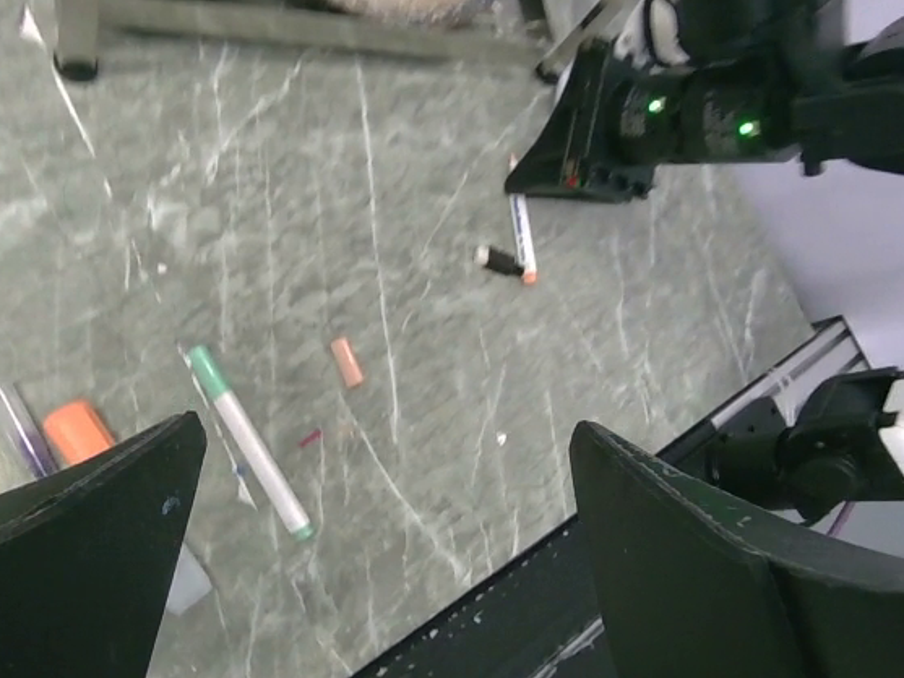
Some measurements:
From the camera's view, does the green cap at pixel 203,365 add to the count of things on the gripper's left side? Yes
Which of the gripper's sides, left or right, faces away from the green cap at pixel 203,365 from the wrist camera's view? Right
